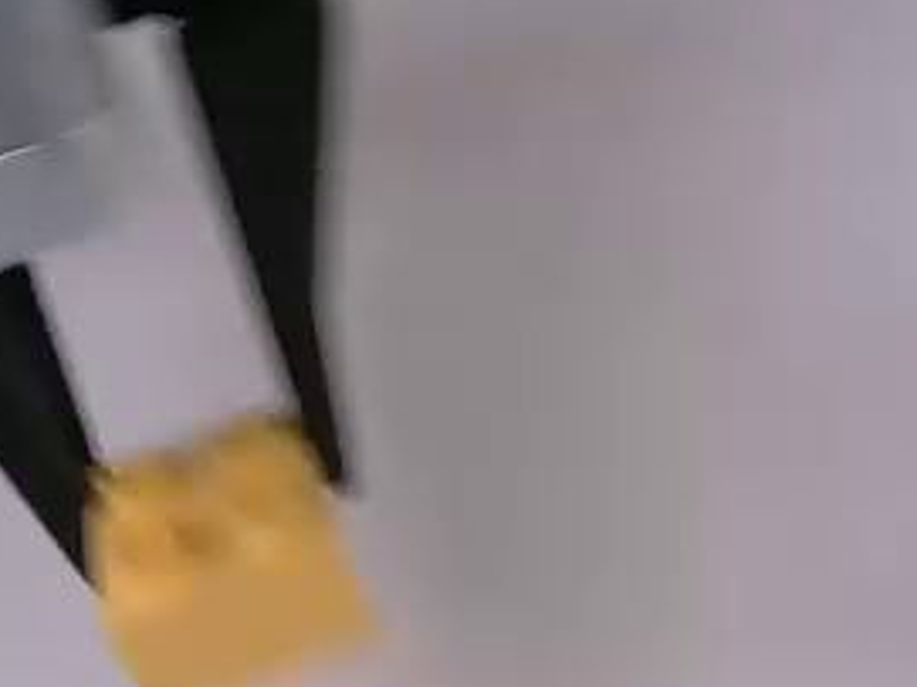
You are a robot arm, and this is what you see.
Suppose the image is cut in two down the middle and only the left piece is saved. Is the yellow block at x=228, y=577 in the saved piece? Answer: Yes
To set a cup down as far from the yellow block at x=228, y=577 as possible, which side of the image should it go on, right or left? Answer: Right
